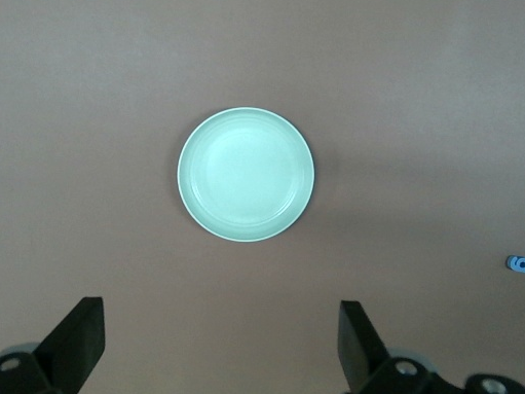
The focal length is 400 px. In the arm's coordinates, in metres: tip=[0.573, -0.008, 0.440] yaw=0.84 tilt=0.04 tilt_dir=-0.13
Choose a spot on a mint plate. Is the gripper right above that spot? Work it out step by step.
Mint plate: at (247, 175)
Where the gripper would land: (234, 175)
Gap right in the picture ~ 0.019 m
Gap up in the picture ~ 0.000 m
Picture right, in the arm's axes = (cos(yaw), sin(yaw)) = (cos(0.84), sin(0.84)) = (0.667, 0.745)
Picture up, in the arm's axes = (-sin(yaw), cos(yaw)) = (-0.745, 0.667)
Move = gap right * picture right + gap up * picture up = 0.019 * (0.667, 0.745) + 0.000 * (-0.745, 0.667) = (0.013, 0.014) m
Target = tip + move = (0.573, -0.008) + (0.013, 0.014) = (0.586, 0.006) m
Length of the move = sqrt(0.013**2 + 0.014**2) = 0.019 m
Lined up (within 0.02 m)? 0.019 < 0.02, so yes
